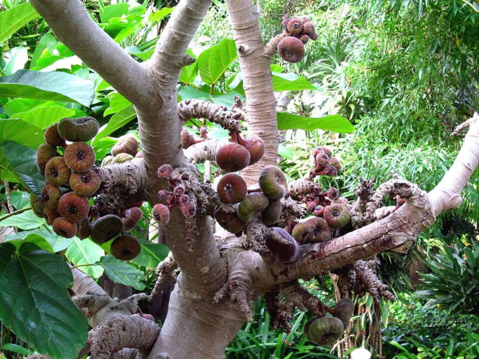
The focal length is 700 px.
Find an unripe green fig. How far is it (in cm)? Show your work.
Position in the image: (273, 182)
Opposite edges: (265, 167), (281, 198)
Size in pixels = sqrt((281 - 265)**2 + (198 - 167)**2) = 35 px
Actual size ~ 5.5 cm
Distance from the camera = focal length * actual size / size in pixels = 700 * 5.5 / 35 = 110.0 cm
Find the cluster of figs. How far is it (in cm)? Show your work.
Position in the image: (80, 187)
Opposite edges: (54, 124), (117, 258)
Size in pixels = sqrt((117 - 54)**2 + (258 - 124)**2) = 148 px
Actual size ~ 21.5 cm
Distance from the camera = focal length * actual size / size in pixels = 700 * 21.5 / 148 = 101.7 cm
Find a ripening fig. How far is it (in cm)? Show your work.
Position in the image: (78, 128)
Opposite edges: (58, 130), (99, 127)
Size in pixels = sqrt((99 - 58)**2 + (130 - 127)**2) = 41 px
Actual size ~ 6.0 cm
Distance from the camera = focal length * actual size / size in pixels = 700 * 6.0 / 41 = 102.4 cm
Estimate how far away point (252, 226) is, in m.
1.112
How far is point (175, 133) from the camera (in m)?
1.099
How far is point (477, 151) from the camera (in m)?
1.304
